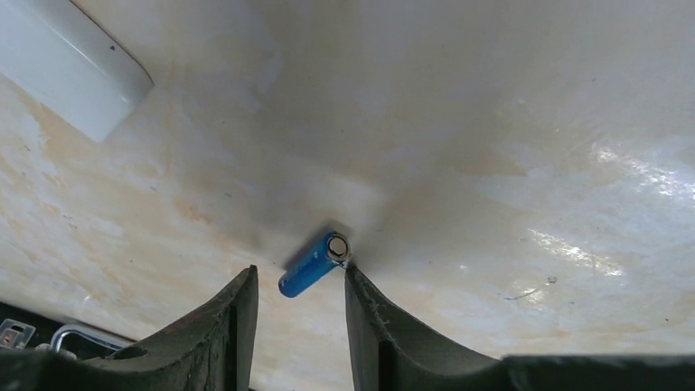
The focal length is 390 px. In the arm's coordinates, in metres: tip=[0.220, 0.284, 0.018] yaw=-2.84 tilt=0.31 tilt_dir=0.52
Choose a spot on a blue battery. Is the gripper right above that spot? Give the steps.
Blue battery: pixel (329, 253)
Going straight down, the gripper lands at: (301, 273)
Gap right in the picture: about 0.010 m
Gap up in the picture: about 0.020 m
Picture right, in the arm's axes = (cos(yaw), sin(yaw)) = (cos(-2.84), sin(-2.84)) = (-0.955, -0.297)
Picture up, in the arm's axes = (-sin(yaw), cos(yaw)) = (0.297, -0.955)
Move = gap right * picture right + gap up * picture up = 0.010 * (-0.955, -0.297) + 0.020 * (0.297, -0.955) = (-0.004, -0.022) m
New position = tip + move = (0.220, 0.284) + (-0.004, -0.022) = (0.216, 0.262) m
Distance to move = sqrt((-0.004)^2 + (-0.022)^2) = 0.022 m
Lined up (within 0.02 m)? 0.022 >= 0.02, so no
